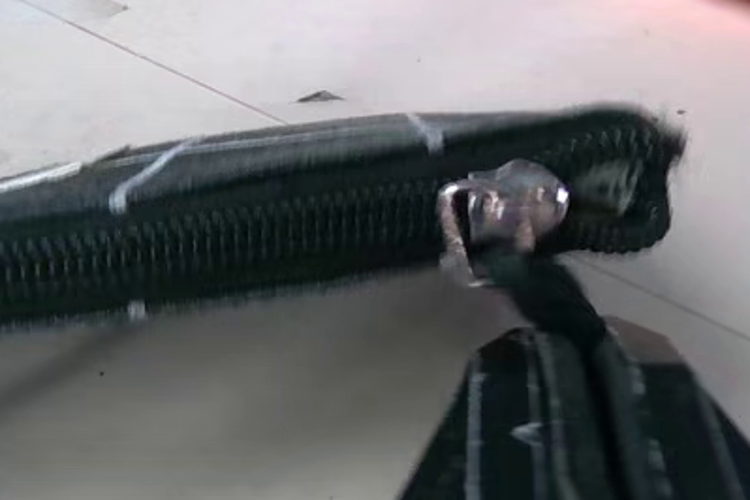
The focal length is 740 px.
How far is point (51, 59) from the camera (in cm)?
27.3
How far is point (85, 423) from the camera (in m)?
0.152
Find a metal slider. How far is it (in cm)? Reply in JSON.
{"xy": [499, 215], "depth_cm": 8.5}
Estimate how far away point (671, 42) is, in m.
0.251
